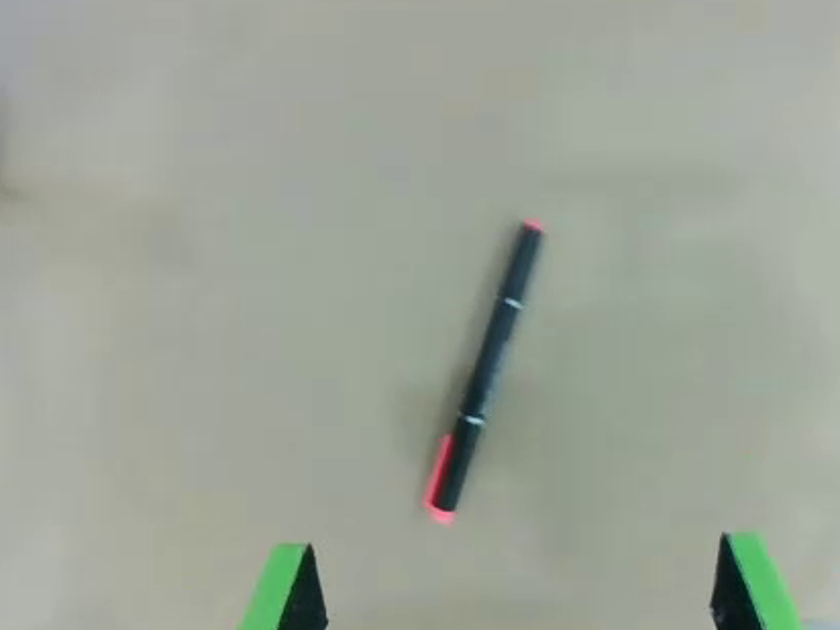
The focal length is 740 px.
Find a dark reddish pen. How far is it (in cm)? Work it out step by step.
Location: (455, 451)
Edges: (434, 516), (535, 221)
Size in pixels = sqrt((535 - 434)^2 + (516 - 221)^2) = 312 px
Actual size: about 13.3 cm
Distance = focal length * actual size / size in pixels = 740 * 13.3 / 312 = 31.5 cm
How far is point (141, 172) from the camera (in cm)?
29.0
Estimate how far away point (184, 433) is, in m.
0.308
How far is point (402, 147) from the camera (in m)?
0.300
